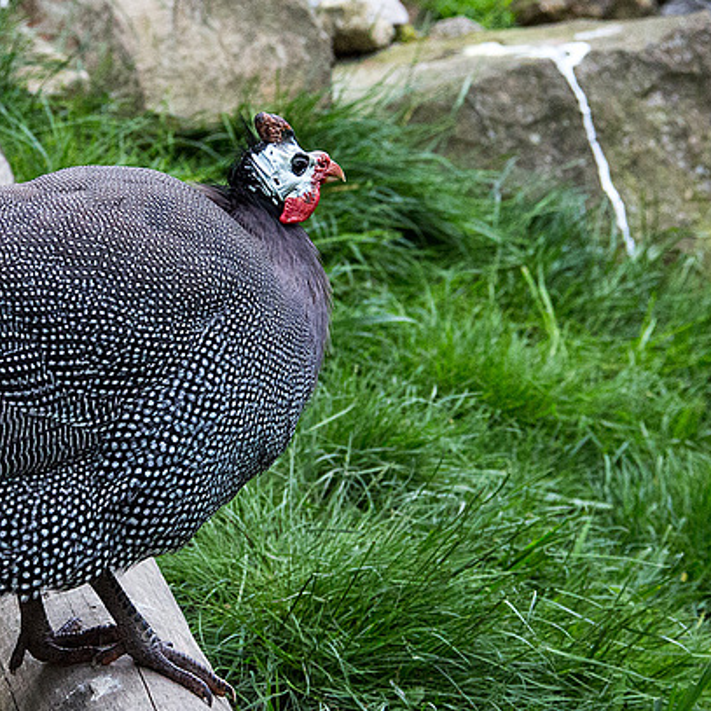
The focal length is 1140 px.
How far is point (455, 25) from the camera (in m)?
5.984
